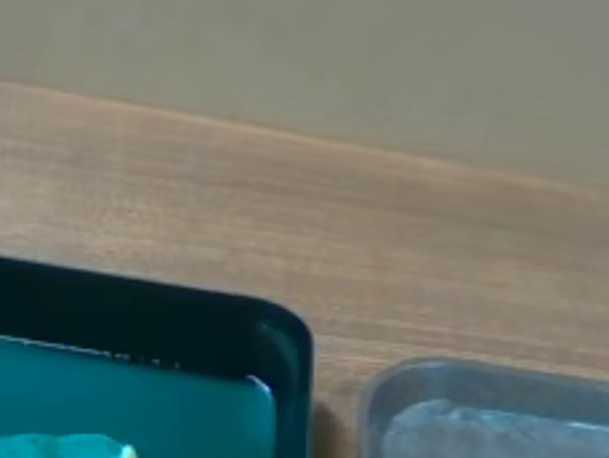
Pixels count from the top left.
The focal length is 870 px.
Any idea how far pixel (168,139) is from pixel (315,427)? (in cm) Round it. 27
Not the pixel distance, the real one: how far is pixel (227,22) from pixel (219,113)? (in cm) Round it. 7
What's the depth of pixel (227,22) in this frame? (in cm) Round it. 58
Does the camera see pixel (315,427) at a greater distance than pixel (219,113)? No
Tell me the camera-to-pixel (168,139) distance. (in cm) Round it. 57
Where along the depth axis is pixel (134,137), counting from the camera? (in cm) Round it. 57
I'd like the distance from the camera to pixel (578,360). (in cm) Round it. 44
